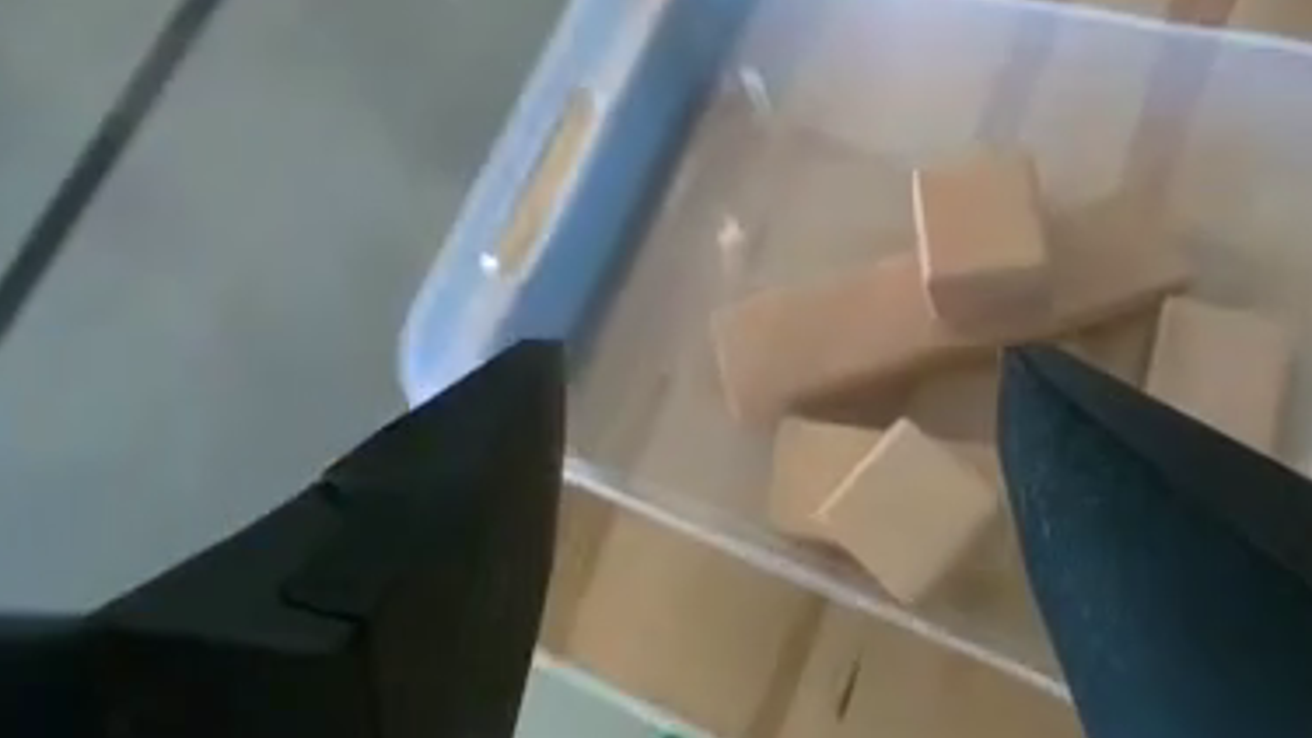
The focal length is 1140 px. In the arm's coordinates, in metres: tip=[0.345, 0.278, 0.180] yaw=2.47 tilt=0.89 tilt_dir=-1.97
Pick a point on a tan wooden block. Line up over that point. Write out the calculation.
Tan wooden block: pixel (911, 512)
Where the gripper would land: (998, 642)
Gap right in the image ~ -0.012 m
Gap up in the image ~ 0.023 m
Image right, in the arm's axes = (cos(yaw), sin(yaw)) = (cos(2.47), sin(2.47)) = (-0.783, 0.622)
Image up, in the arm's axes = (-sin(yaw), cos(yaw)) = (-0.622, -0.783)
Move = gap right * image right + gap up * image up = -0.012 * (-0.783, 0.622) + 0.023 * (-0.622, -0.783) = (-0.005, -0.025) m
Goal = tip + move = (0.345, 0.278) + (-0.005, -0.025) = (0.340, 0.253) m
Length of the move = sqrt((-0.005)**2 + (-0.025)**2) = 0.025 m
Already lined up (within 0.02 m)? 0.025 >= 0.02, so no
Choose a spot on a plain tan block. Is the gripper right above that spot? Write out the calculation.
Plain tan block: pixel (1222, 355)
Where the gripper would land: (998, 642)
Gap right in the image ~ 0.061 m
Gap up in the image ~ 0.060 m
Image right, in the arm's axes = (cos(yaw), sin(yaw)) = (cos(2.47), sin(2.47)) = (-0.783, 0.622)
Image up, in the arm's axes = (-sin(yaw), cos(yaw)) = (-0.622, -0.783)
Move = gap right * image right + gap up * image up = 0.061 * (-0.783, 0.622) + 0.060 * (-0.622, -0.783) = (-0.085, -0.009) m
Goal = tip + move = (0.345, 0.278) + (-0.085, -0.009) = (0.260, 0.269) m
Length of the move = sqrt((-0.085)**2 + (-0.009)**2) = 0.085 m
Lined up (within 0.02 m)? 0.085 >= 0.02, so no
